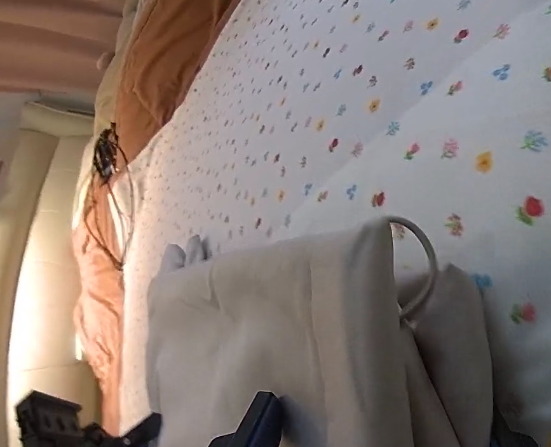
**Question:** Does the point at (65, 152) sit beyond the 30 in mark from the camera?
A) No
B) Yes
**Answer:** B)

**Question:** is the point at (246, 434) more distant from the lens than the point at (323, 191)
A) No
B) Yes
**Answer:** A)

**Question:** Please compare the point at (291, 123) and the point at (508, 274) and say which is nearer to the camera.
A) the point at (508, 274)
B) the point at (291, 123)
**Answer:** A)

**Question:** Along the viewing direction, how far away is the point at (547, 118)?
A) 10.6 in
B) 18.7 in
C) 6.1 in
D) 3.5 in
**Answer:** D)

